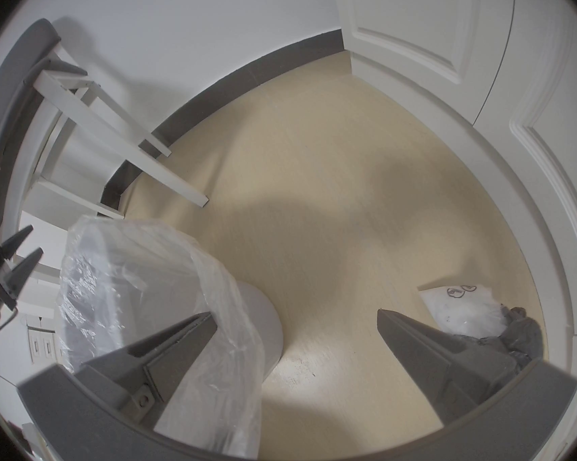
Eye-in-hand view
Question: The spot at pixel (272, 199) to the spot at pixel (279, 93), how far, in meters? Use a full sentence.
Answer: A straight line from the spot at pixel (272, 199) to the spot at pixel (279, 93) would be 0.395 m long.

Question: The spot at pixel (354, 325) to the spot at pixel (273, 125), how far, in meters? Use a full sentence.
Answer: A straight line from the spot at pixel (354, 325) to the spot at pixel (273, 125) would be 0.476 m long.

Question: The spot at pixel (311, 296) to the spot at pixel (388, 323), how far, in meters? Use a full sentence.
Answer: A straight line from the spot at pixel (311, 296) to the spot at pixel (388, 323) would be 0.199 m long.

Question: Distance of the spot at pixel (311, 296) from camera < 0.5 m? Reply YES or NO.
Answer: YES

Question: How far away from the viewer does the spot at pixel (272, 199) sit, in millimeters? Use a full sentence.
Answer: From the lens, the spot at pixel (272, 199) is about 343 mm away.

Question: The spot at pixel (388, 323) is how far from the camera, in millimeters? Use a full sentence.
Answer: In camera coordinates, the spot at pixel (388, 323) has a depth of 77 mm.

